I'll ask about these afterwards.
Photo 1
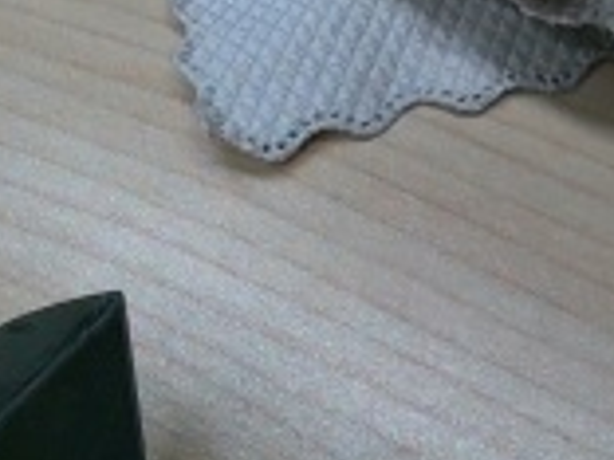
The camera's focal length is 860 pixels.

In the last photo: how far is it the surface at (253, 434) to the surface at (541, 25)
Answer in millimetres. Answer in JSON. {"estimate_mm": 68}
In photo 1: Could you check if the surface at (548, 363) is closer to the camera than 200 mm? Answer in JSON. {"estimate": true}
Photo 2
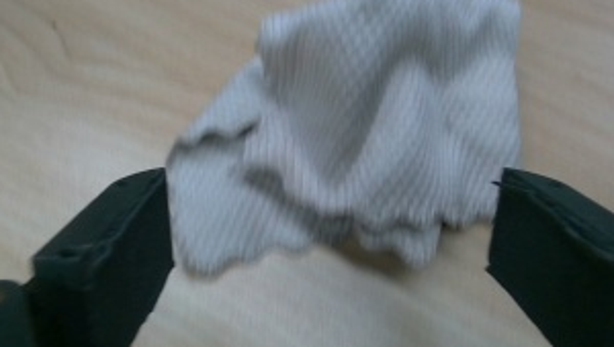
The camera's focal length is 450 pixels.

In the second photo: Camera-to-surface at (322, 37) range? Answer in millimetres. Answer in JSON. {"estimate_mm": 129}
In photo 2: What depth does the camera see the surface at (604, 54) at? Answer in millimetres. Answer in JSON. {"estimate_mm": 199}
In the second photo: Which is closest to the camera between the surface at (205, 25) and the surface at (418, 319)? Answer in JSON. {"estimate": "surface at (418, 319)"}
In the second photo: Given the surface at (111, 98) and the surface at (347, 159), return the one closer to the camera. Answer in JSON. {"estimate": "surface at (347, 159)"}
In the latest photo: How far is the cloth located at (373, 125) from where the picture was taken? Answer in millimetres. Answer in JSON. {"estimate_mm": 129}
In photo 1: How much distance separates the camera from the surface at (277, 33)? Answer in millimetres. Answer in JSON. {"estimate_mm": 127}
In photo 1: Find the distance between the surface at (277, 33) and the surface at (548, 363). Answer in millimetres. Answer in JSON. {"estimate_mm": 62}
